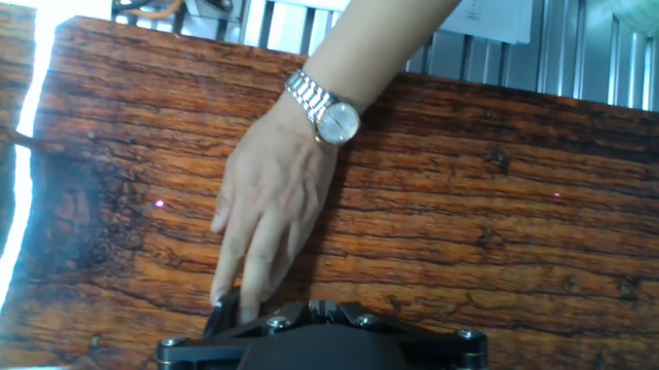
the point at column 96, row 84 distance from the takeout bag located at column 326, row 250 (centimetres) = Not found
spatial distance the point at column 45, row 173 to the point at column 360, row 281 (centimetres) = 29.2
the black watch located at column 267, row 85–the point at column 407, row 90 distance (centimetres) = Not in view
